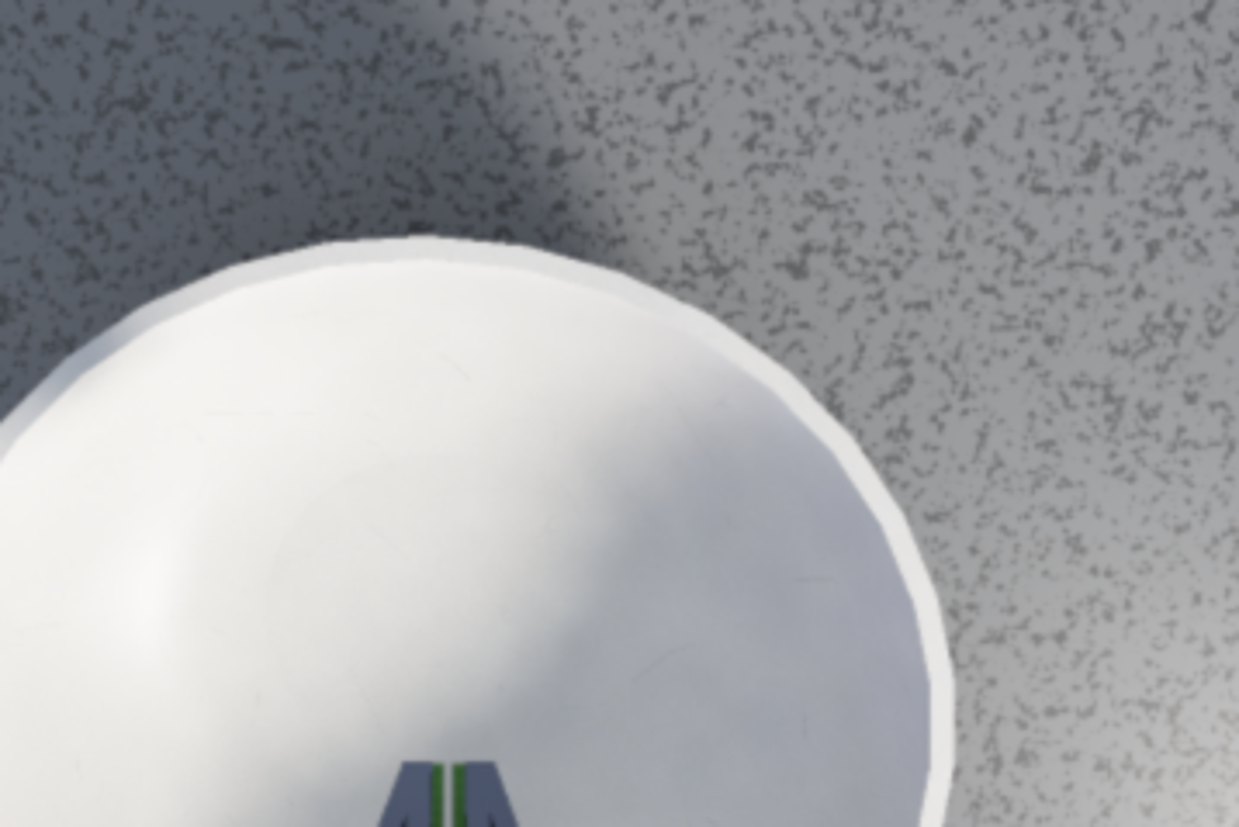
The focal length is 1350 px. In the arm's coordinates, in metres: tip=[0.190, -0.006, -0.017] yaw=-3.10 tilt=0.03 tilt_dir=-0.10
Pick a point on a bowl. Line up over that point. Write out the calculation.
Bowl: pixel (423, 593)
Going straight down, the gripper lands at: (463, 560)
Offset right in the image ≈ -0.006 m
Offset up in the image ≈ -0.006 m
Image right, in the arm's axes = (cos(yaw), sin(yaw)) = (cos(-3.10), sin(-3.10)) = (-0.999, -0.042)
Image up, in the arm's axes = (-sin(yaw), cos(yaw)) = (0.042, -0.999)
Move = offset right × image right + offset up × image up = -0.006 × (-0.999, -0.042) + (-0.006) × (0.042, -0.999) = (0.006, 0.006) m
New position = tip + move = (0.190, -0.006) + (0.006, 0.006) = (0.196, 0.000) m
Distance to move = √(0.006² + 0.006²) = 0.008 m
Lined up to begin with (within 0.02 m)? 0.008 < 0.02, so yes
